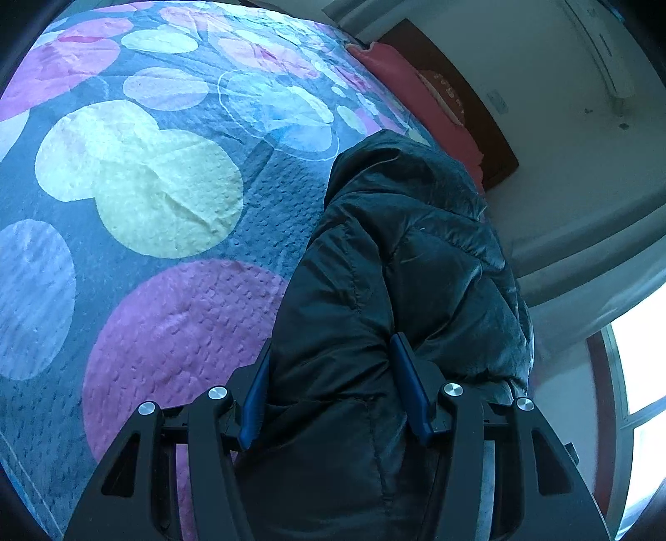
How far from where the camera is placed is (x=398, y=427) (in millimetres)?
86

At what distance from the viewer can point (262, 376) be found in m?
0.090

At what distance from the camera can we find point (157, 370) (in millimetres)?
92

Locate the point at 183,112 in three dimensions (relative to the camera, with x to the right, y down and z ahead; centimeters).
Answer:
(-12.0, -13.1, 14.2)

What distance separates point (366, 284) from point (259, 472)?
97mm

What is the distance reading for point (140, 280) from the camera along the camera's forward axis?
0.327 ft

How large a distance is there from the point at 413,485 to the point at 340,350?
0.218 feet

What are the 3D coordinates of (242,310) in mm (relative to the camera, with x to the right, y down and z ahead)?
(-53, 18, 138)

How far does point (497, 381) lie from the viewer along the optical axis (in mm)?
106

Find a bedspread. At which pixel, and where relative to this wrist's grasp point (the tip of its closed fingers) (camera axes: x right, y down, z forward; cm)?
(166, 291), offset (-8.5, -2.8, -2.2)

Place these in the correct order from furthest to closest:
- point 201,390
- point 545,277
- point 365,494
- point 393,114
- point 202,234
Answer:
point 545,277 → point 393,114 → point 202,234 → point 201,390 → point 365,494

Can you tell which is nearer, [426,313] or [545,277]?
[426,313]

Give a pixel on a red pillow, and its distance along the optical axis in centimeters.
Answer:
[412,100], 92.6 centimeters

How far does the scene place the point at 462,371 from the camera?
10.5 cm

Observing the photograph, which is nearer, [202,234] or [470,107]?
[202,234]

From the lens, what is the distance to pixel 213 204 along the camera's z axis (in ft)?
0.472

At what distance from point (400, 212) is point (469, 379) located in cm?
9.4

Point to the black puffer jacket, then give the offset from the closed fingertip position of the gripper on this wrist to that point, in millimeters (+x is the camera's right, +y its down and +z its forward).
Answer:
[396, 271], offset (30, -39, -6)

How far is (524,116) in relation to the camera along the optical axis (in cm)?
111.3

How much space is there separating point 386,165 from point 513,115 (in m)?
1.862
